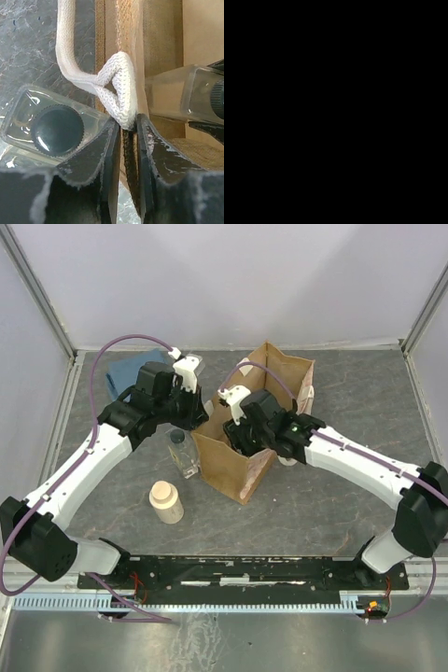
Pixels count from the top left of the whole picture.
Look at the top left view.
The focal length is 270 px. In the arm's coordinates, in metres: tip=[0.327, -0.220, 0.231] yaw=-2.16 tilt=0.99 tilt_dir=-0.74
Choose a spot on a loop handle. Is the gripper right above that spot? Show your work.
Loop handle: at (115, 84)
Going straight down, the gripper lands at: (93, 112)
Gap right in the picture ≈ -0.010 m, ignoring height (the point only appears right of the landing spot because of the viewpoint)
Gap up in the picture ≈ 0.016 m
Picture right, in the arm's axes = (cos(yaw), sin(yaw)) = (cos(-2.16), sin(-2.16)) = (-0.556, -0.831)
Picture up, in the arm's axes = (-sin(yaw), cos(yaw)) = (0.831, -0.556)
Move = gap right × picture right + gap up × picture up = -0.010 × (-0.556, -0.831) + 0.016 × (0.831, -0.556) = (0.019, -0.001) m
New position = tip + move = (0.327, -0.220) + (0.019, -0.001) = (0.346, -0.221) m
Distance to move = √(0.019² + (-0.001)²) = 0.019 m
Lined up (within 0.02 m)? 0.019 < 0.02, so yes
